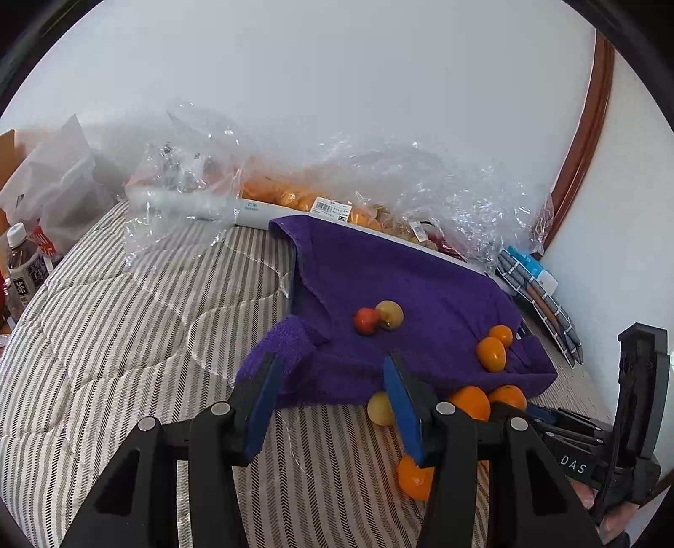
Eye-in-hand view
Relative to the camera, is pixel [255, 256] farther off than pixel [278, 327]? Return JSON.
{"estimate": true}
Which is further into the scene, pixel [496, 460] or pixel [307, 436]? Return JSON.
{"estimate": "pixel [307, 436]"}
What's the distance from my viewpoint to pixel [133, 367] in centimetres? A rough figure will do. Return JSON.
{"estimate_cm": 13}
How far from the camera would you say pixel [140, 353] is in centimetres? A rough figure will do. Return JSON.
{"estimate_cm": 14}
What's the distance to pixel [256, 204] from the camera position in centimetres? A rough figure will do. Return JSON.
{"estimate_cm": 30}
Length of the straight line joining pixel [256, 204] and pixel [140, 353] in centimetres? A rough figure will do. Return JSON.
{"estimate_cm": 22}
